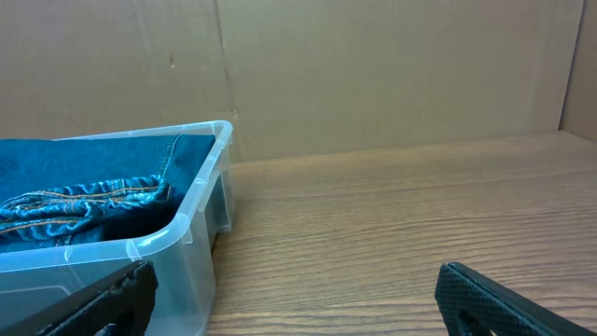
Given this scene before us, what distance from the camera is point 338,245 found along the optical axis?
384mm

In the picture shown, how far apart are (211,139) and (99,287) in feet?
1.141

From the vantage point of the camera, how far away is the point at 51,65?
56.6 cm

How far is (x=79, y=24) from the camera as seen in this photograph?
54.1 cm

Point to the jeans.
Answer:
(85, 182)

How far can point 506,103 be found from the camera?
621mm

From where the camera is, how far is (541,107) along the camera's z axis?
24.66 inches

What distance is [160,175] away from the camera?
1.126 feet

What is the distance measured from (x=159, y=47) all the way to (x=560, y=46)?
767mm

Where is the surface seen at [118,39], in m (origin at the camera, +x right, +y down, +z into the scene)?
(-0.328, -0.235, 0.553)

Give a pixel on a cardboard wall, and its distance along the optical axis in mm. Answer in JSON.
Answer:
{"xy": [373, 75], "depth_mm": 593}

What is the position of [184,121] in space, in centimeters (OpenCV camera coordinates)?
(-22.8, -9.2, 61.8)

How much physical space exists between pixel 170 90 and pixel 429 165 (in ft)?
1.691

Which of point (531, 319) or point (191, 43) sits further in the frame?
point (191, 43)

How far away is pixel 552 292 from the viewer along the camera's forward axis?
29.1cm

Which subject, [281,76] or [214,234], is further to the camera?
[281,76]

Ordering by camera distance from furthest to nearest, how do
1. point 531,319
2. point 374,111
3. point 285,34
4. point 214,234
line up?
point 374,111 > point 285,34 > point 214,234 > point 531,319

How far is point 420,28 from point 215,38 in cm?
38.2

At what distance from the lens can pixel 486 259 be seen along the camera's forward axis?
0.337m
